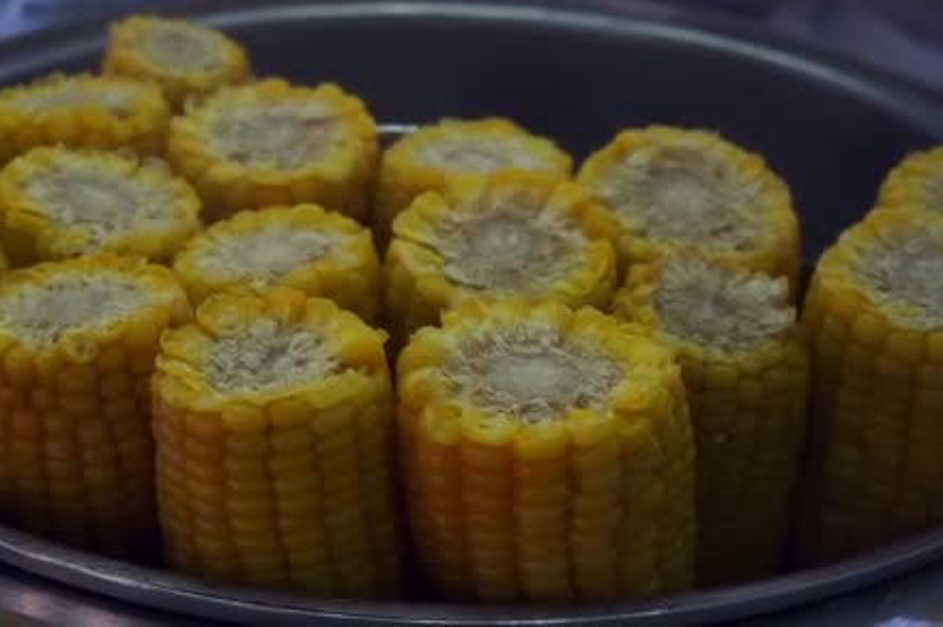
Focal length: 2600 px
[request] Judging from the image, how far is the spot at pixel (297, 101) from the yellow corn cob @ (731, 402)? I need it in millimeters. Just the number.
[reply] 161
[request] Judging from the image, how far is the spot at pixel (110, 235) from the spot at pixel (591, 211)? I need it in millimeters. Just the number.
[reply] 120
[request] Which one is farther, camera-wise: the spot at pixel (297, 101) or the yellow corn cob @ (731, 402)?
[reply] spot at pixel (297, 101)
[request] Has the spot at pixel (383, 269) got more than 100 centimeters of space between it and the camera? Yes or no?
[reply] No.
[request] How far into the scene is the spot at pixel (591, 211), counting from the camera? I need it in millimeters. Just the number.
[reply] 644
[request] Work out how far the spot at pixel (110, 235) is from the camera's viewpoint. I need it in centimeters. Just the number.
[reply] 65
